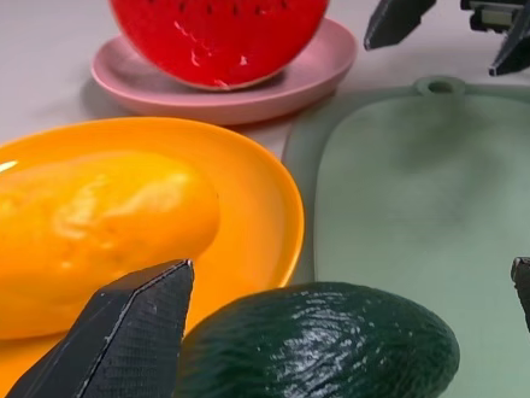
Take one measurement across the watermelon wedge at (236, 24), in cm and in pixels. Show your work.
Real span: about 13.8 cm
Edges: (121, 28), (321, 22)
Apparent span = sqrt((321 - 121)^2 + (28 - 22)^2) = 200 px
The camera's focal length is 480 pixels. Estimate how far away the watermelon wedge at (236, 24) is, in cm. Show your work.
Distance = focal length * real span / apparent span = 480 * 13.8 / 200 = 33.1 cm
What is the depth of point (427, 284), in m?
0.199
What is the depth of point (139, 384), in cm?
7.4
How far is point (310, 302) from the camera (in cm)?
13.9
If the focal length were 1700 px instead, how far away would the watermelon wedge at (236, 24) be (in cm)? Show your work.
Distance = focal length * real span / apparent span = 1700 * 13.8 / 200 = 117.3 cm
